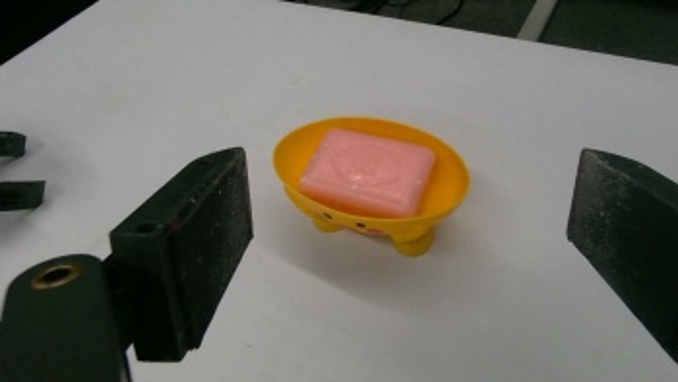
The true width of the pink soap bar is 0.070 metres.
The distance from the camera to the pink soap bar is 0.253 metres.
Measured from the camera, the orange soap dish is 0.238 metres away.
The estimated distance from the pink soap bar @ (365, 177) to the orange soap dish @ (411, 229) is 0.042 metres.
